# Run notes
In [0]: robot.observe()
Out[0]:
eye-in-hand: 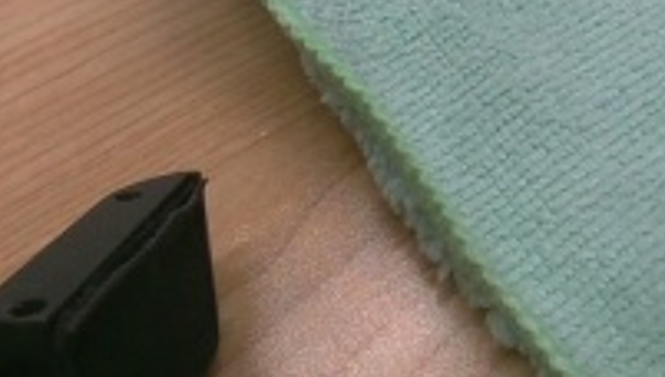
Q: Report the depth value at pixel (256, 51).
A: around 127 mm
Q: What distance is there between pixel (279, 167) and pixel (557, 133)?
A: around 44 mm
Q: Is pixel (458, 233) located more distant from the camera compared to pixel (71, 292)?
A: yes
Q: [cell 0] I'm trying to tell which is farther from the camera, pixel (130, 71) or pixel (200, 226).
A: pixel (130, 71)
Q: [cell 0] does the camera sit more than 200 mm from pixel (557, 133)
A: no
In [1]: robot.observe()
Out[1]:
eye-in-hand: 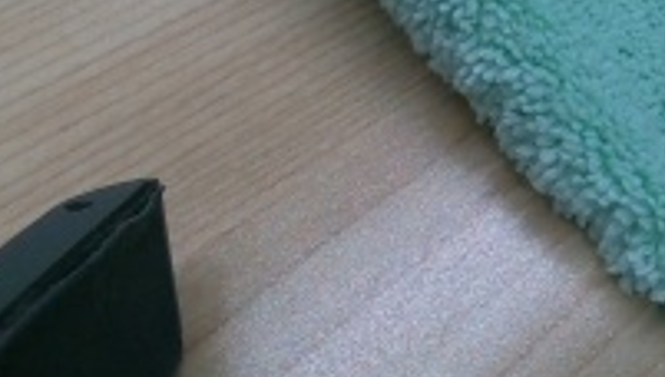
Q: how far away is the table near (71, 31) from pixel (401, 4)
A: around 58 mm
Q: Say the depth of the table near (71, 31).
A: around 130 mm
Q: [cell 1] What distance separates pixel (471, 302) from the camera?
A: around 100 mm
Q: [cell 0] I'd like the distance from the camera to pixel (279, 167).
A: around 117 mm
